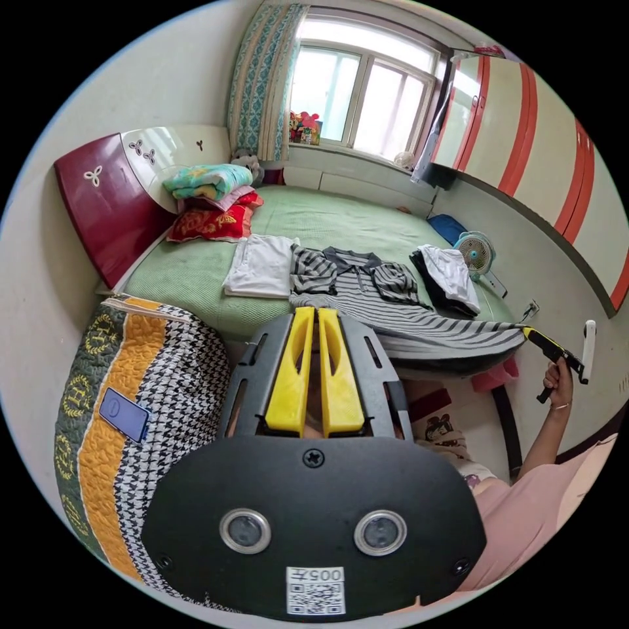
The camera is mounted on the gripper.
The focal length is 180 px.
> Who's closer to the camera, the point at 295,184 or the point at 268,280?
The point at 268,280.
> Is the point at 189,386 or the point at 367,242 the nearer one?
The point at 189,386.
> Is the point at 238,315 or is the point at 232,240 the farther one from the camera?
The point at 232,240.
> Give the depth of the point at 380,281 relative to the camera.
72.0cm.
> How far is the point at 232,240 from the point at 367,242?
72.7cm.
